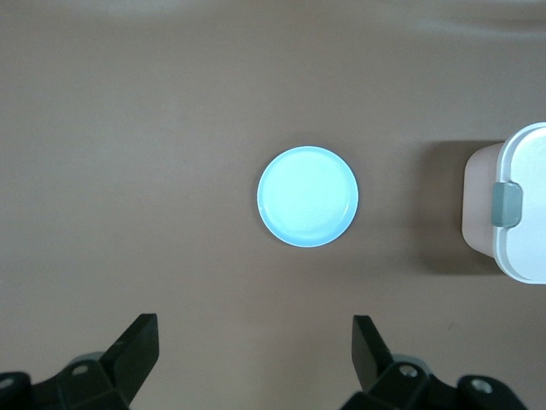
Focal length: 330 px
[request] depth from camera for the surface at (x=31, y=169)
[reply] 0.620 metres
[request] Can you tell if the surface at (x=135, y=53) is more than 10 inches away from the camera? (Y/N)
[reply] Y
